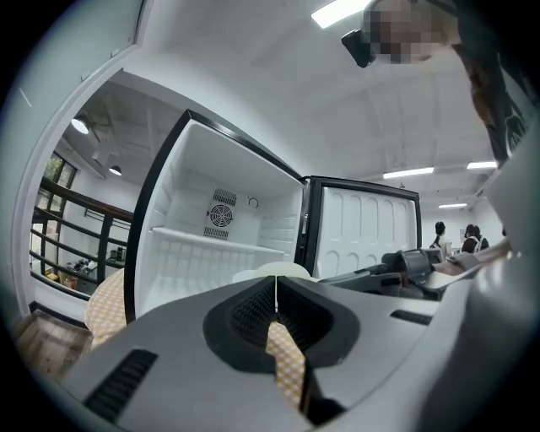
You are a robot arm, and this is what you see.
How far is pixel <198, 161> from where the picture was taken? Roughly is fine. -> ~34 centimeters
Would you say pixel <248, 175> lies more than 23 centimeters from where the camera is? Yes or no? -> yes
Checking: how far is pixel <345, 232> from my camera right now? Roughly is fine. -> ~35 centimeters
Is pixel <285, 219> nearer than 90 centimeters to the camera or not? Yes or no? -> yes
Could you estimate how far pixel <335, 295> is from the camera? Roughly is fine. -> ~7 centimeters
